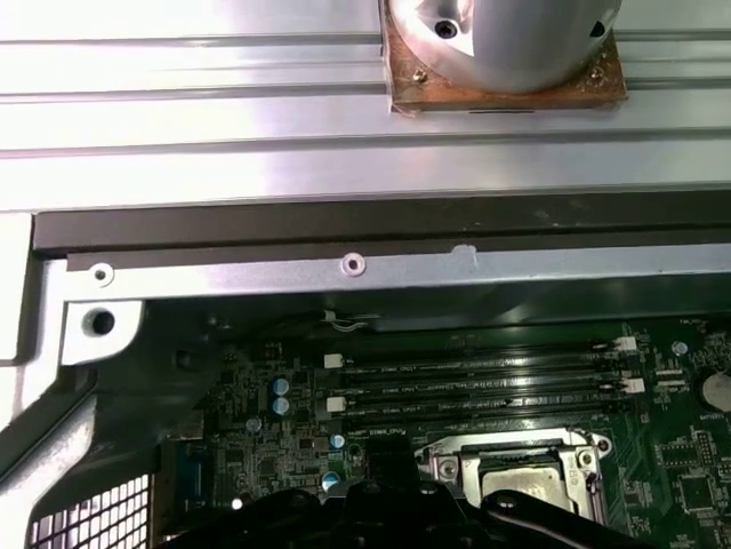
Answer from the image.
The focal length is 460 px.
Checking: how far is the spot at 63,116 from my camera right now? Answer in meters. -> 0.281 m
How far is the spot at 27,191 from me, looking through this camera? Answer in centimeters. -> 26.8 cm
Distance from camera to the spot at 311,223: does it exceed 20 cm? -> No
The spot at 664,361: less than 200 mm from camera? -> No
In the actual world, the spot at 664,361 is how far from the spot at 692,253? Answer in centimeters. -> 18.0 cm
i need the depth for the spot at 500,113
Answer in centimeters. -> 29.9 cm
